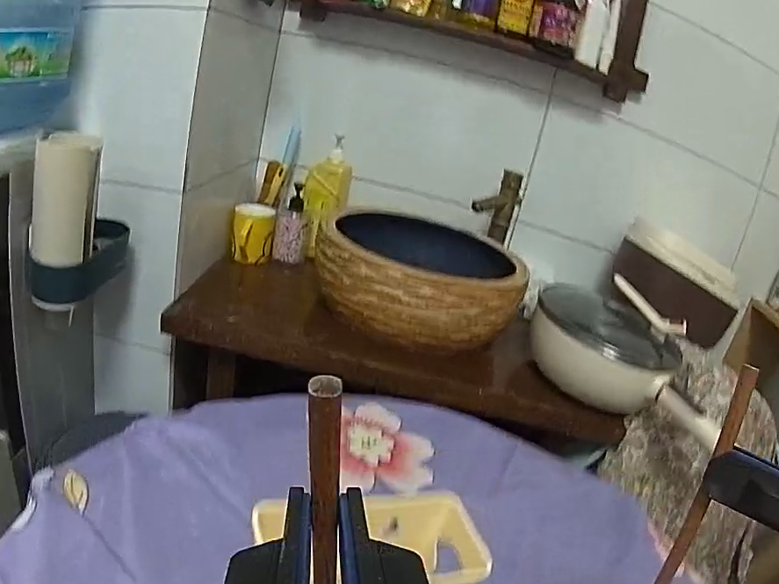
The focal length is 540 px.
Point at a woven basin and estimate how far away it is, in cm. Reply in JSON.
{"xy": [423, 281], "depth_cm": 77.8}
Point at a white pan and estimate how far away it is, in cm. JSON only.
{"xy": [603, 351], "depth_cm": 74.5}
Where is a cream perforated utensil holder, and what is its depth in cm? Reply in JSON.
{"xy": [458, 531], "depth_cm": 34.8}
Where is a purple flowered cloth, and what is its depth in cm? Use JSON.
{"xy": [147, 527], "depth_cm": 46.7}
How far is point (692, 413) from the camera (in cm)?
67.5
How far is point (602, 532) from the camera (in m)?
0.552
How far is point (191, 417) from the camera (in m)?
0.604
